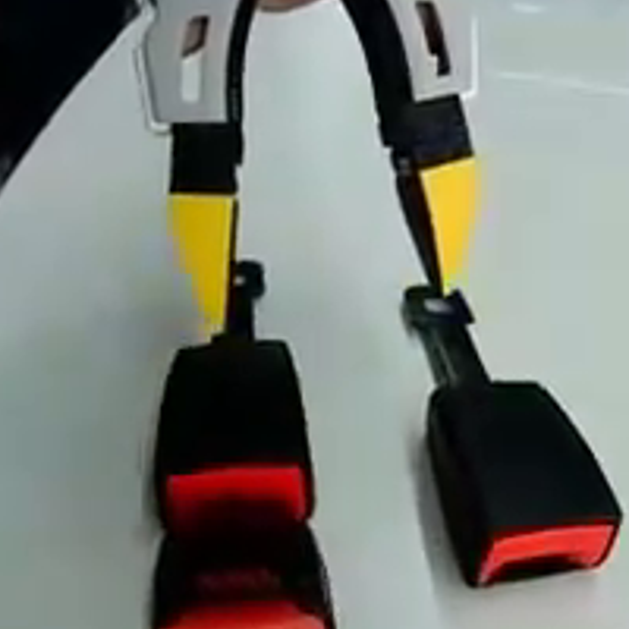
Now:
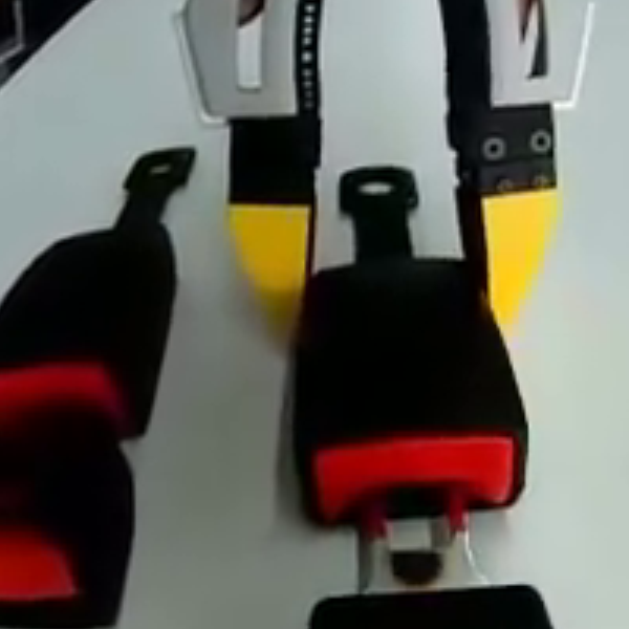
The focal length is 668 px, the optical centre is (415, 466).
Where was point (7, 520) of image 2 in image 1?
[255, 599]
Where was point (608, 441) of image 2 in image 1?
out of view
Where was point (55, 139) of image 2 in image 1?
[97, 236]
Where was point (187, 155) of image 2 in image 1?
[256, 269]
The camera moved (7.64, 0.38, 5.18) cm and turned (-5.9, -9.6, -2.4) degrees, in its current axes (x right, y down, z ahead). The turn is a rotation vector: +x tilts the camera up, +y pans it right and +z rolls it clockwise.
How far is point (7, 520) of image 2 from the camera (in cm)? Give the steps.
Match in image 1: (255, 599)
Lens distortion: too large to triangulate
Depth by eye ≈ 12.9 cm
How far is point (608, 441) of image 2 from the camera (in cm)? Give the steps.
Match in image 1: out of view, so can't triangulate
Depth by eye ≈ 18.0 cm
